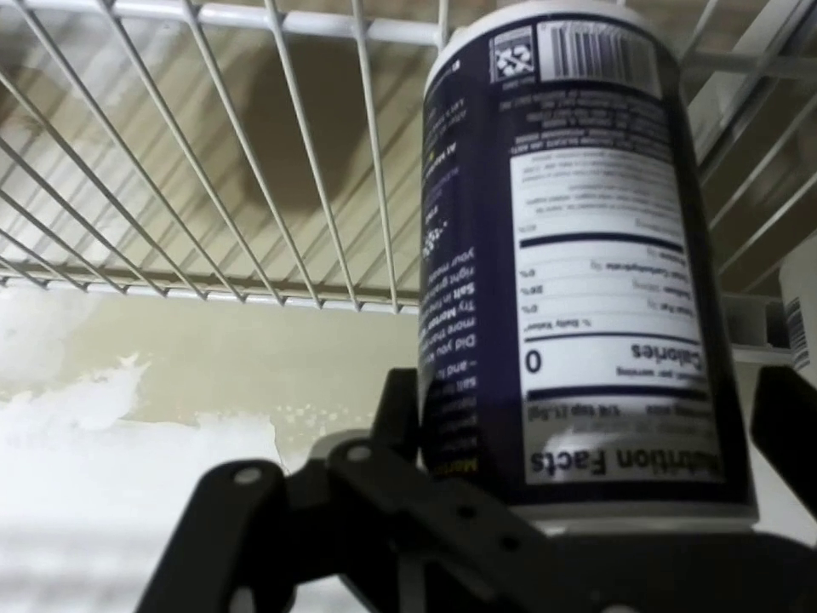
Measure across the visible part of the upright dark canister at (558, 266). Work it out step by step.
Physical size ≈ 6.8 cm
Opposite edges: (420, 270), (712, 263)
Size in the image = √((712 − 420)² + (270 − 263)²) = 292 px
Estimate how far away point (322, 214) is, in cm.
30.1
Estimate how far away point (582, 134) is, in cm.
14.1
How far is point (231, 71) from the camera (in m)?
0.209
